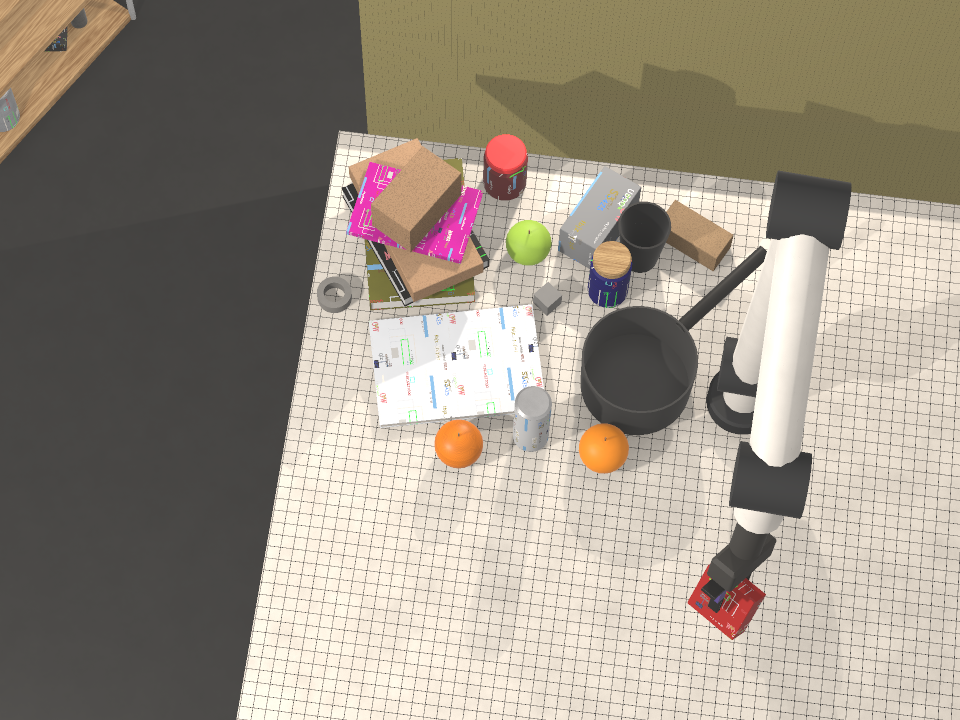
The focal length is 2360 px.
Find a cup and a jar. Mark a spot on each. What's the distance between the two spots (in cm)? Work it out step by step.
Cup: at (644, 233), depth ≈ 359.6 cm
Jar: at (609, 274), depth ≈ 347.0 cm
Gap across the image ≈ 9.0 cm
Depth gap = 359.6 − 347.0 = 12.6 cm
Total distance = √(gap across the image² + depth gap²) = √(9.0² + 12.6²) = 15.5 cm
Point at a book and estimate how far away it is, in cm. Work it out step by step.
Pixel: (453, 364)
Opposite edges: (374, 374), (539, 357)
Span in the image = √((539 − 374)² + (374 − 357)²) = 166 px
Actual span ≈ 24.8 cm
Distance = focal length × actual span / span in the image = 2360 × 24.8 / 166 = 352.6 cm
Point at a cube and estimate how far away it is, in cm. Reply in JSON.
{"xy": [547, 298], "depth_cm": 354.8}
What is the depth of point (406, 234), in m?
3.45
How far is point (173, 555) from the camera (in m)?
4.14
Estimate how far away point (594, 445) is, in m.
3.42
